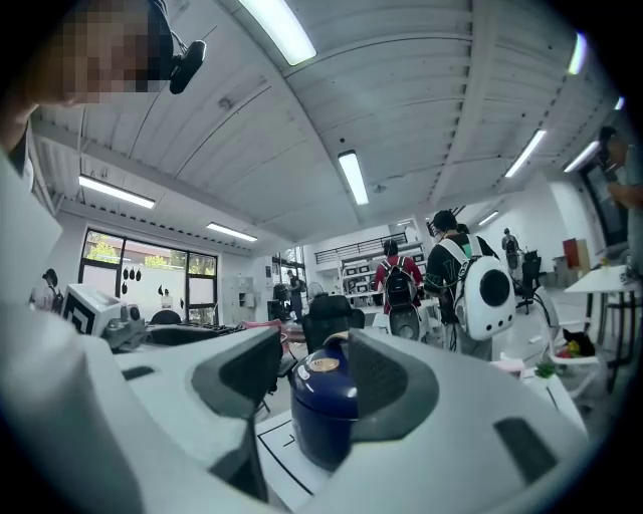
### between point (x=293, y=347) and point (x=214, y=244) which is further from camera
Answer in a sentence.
The more distant is point (x=214, y=244).

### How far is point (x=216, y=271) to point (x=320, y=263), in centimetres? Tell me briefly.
Best guess: 328 cm.

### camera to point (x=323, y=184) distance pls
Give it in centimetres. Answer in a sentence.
The depth is 233 cm.

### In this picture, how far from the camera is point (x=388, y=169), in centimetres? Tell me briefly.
Close to 207 cm.

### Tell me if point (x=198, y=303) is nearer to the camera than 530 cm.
yes

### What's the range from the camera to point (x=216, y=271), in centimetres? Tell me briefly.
About 421 cm.

